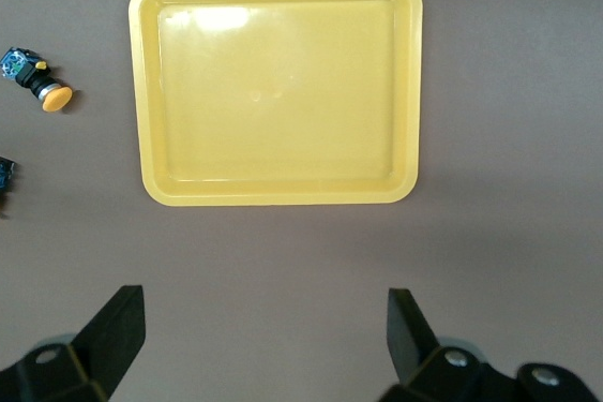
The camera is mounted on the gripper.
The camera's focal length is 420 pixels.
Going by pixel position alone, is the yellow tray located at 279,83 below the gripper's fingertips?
no
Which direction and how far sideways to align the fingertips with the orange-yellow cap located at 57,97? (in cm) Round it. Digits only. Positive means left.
+27
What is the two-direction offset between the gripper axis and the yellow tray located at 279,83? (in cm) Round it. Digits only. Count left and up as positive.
+1, +10
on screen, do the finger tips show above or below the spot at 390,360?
above
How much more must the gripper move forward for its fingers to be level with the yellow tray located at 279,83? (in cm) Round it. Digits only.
36
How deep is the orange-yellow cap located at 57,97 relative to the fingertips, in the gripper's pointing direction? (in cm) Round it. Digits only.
34
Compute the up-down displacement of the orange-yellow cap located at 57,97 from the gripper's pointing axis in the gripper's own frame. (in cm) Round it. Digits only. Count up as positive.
+8
